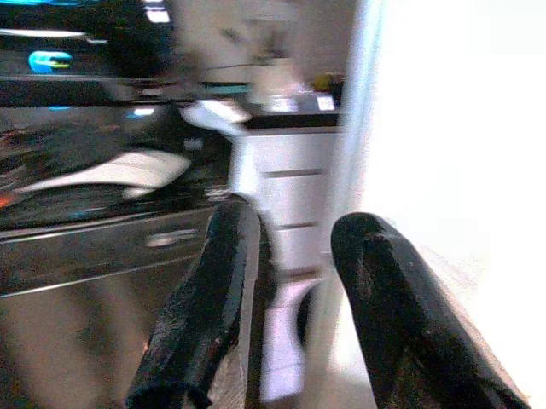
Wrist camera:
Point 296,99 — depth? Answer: 91.0cm.
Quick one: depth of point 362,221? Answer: 9.3cm.
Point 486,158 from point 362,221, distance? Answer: 15.2cm.
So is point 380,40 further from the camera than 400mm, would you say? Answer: No.
